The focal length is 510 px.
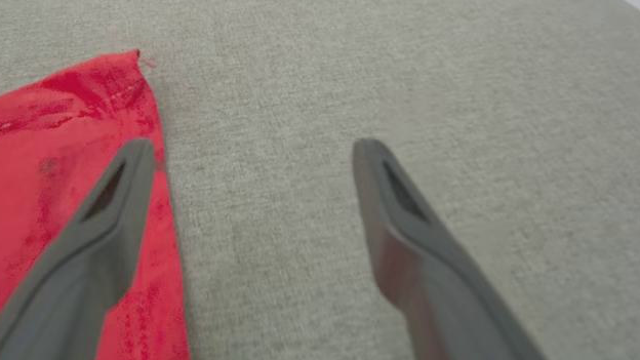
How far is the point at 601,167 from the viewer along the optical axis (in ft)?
0.673

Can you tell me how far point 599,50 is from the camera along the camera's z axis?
0.262m

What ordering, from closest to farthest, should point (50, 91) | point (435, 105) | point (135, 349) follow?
point (135, 349)
point (50, 91)
point (435, 105)

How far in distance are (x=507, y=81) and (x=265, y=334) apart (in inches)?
6.23

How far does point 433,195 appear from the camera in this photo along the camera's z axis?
18.7 cm

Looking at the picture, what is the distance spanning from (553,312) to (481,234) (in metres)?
0.030

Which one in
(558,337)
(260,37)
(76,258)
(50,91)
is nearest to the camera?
(76,258)

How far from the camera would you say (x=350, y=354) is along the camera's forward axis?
0.489 feet

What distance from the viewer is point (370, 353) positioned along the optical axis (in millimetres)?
150

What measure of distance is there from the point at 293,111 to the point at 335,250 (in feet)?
0.226

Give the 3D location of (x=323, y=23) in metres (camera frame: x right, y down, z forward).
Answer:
(0.002, -0.083, 0.262)

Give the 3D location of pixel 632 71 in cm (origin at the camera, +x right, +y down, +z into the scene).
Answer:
(14.5, -5.1, 25.1)

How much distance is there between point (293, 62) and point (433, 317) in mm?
177

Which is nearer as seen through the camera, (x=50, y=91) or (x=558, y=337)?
(x=558, y=337)

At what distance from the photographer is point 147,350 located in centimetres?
13.8

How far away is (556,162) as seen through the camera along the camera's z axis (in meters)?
0.204

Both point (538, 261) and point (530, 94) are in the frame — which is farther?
point (530, 94)

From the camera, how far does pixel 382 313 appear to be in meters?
0.158

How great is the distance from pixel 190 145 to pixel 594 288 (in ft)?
0.471

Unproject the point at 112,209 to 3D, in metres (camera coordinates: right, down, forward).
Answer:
(-0.035, 0.005, 0.082)

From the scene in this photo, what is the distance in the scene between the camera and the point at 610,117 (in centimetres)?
22.5
